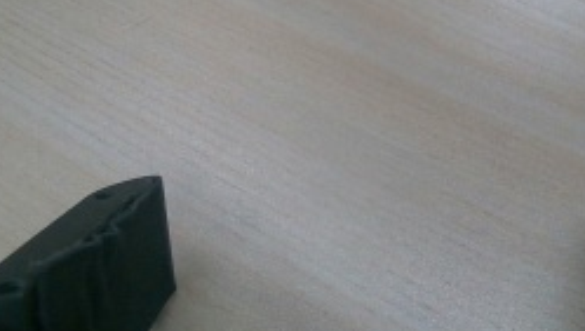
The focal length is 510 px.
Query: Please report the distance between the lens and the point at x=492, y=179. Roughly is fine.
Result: 0.11 metres
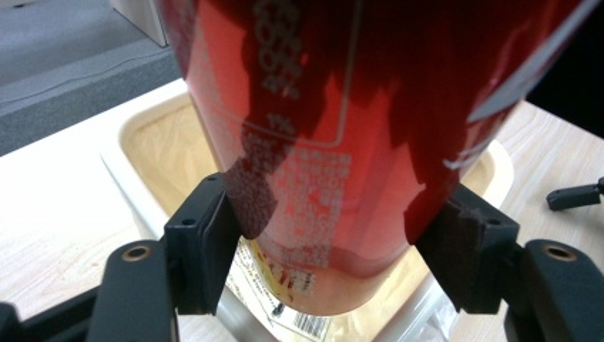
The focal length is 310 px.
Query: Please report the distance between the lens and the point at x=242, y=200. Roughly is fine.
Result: 0.07 metres
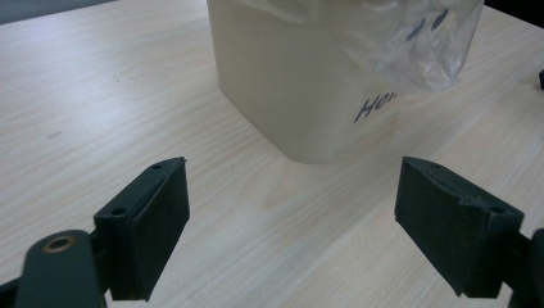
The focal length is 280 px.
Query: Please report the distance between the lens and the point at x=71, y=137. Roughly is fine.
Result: 0.22 metres
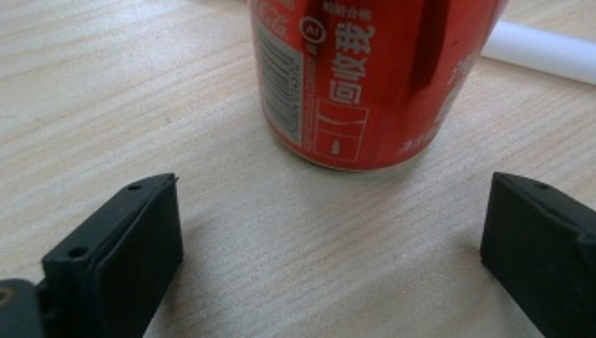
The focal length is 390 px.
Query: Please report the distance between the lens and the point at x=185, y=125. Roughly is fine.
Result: 0.12 metres
